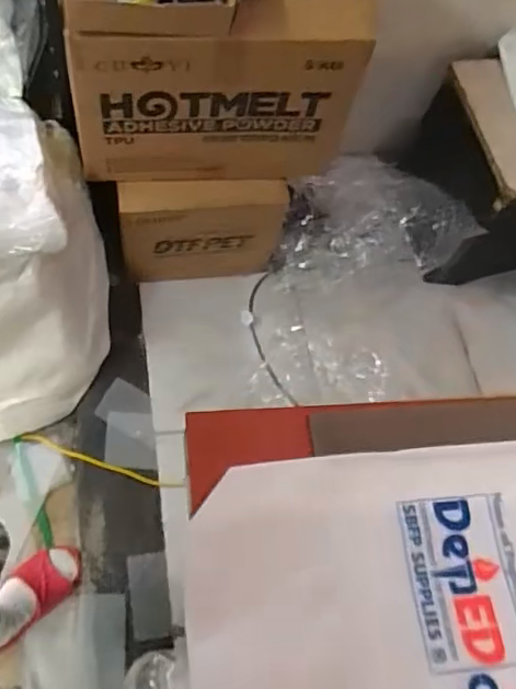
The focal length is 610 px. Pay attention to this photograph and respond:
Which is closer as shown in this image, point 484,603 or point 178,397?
point 484,603

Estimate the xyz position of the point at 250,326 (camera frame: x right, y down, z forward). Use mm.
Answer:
(-24, -49, 1533)

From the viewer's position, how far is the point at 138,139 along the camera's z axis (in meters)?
1.17

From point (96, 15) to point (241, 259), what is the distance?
0.75m

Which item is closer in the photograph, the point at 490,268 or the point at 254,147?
the point at 254,147

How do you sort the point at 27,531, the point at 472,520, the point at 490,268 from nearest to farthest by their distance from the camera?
1. the point at 472,520
2. the point at 27,531
3. the point at 490,268

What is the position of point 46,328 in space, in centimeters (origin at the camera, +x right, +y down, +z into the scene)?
(-42.6, -3.5, 118.6)

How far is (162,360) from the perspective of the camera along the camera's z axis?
1504 mm

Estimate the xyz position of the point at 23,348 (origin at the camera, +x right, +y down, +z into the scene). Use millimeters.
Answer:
(-480, 7, 1203)

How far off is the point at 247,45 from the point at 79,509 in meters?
1.02

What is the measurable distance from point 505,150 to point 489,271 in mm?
342

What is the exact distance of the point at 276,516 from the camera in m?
0.54

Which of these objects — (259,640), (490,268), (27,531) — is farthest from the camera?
(490,268)

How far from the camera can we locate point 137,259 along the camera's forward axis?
1485 mm

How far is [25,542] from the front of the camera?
133.9 centimetres

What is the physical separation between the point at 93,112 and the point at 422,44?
778mm

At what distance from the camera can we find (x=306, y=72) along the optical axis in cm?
107.2

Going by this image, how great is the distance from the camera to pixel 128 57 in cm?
96.5

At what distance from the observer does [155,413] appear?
1459 mm

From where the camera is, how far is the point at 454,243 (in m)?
1.47

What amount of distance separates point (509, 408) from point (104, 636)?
0.99 meters

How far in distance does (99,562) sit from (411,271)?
988 mm
